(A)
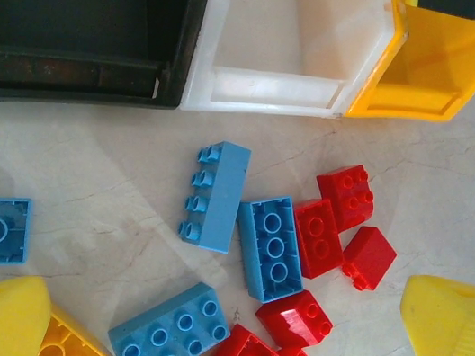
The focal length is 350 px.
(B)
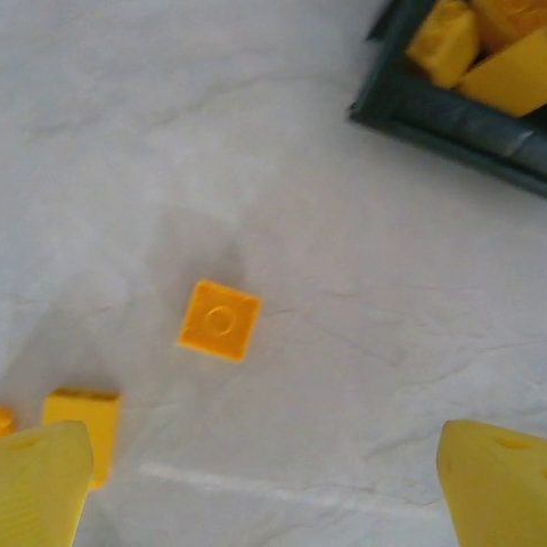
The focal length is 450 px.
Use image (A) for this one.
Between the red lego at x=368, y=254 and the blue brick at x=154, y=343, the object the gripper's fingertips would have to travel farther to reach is the red lego.
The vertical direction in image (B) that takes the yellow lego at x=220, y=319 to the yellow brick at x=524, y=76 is up.
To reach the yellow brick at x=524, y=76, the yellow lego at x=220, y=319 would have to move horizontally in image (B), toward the right.
